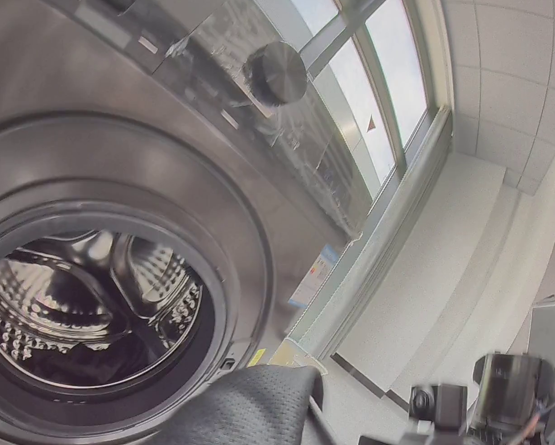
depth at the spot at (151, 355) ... 332 millimeters
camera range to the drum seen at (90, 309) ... 422 millimeters
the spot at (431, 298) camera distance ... 1996 millimeters
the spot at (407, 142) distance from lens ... 2184 millimeters
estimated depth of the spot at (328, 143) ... 295 millimeters
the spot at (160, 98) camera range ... 161 millimeters
